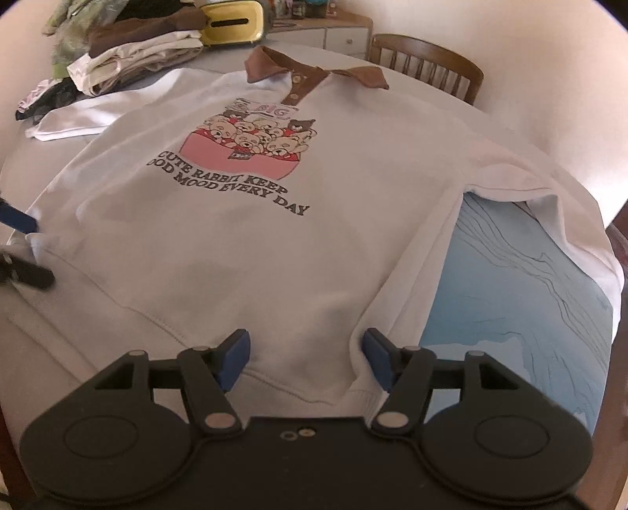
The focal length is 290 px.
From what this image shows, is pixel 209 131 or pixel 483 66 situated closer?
pixel 209 131

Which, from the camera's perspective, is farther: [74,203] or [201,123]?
[201,123]

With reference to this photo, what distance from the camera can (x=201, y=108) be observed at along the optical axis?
0.323 m

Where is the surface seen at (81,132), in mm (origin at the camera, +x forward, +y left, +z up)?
(329, 370, 221)

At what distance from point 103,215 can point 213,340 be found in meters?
0.159

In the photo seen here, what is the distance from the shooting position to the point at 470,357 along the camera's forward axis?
0.085 metres

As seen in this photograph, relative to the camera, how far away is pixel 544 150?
2.544ft

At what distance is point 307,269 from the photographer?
190 mm

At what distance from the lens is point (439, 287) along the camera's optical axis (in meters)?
0.195

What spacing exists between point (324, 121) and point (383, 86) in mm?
124

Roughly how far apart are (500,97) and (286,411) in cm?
122.6

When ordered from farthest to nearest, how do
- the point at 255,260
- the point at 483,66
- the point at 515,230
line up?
the point at 483,66 → the point at 515,230 → the point at 255,260

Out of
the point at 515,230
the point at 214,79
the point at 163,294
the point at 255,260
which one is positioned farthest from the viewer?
the point at 214,79

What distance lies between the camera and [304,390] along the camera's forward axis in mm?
133

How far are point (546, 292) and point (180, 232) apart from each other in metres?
0.314

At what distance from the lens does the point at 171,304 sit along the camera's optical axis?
0.156 meters

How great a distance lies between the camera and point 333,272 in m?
0.189

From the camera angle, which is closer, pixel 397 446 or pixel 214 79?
pixel 397 446

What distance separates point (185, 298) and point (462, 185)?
258 mm

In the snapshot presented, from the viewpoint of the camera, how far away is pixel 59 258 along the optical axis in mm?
169

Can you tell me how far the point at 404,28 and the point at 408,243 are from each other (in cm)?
121.8

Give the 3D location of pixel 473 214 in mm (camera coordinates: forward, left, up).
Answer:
(244, -158, 51)

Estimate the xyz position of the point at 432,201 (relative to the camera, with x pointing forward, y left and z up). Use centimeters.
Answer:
(23.9, -11.0, 5.8)
